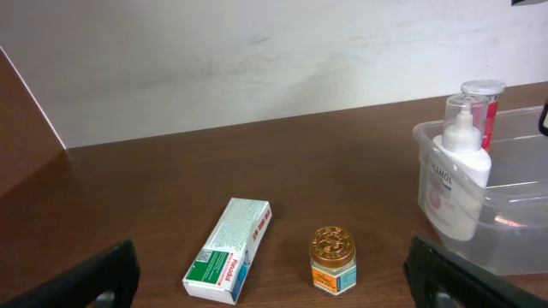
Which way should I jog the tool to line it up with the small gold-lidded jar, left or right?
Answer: Right
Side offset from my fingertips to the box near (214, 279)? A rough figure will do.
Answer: Left 5 centimeters
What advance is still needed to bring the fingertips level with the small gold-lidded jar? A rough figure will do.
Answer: Around 11 centimeters
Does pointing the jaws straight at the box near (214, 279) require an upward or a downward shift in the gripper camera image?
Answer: Down
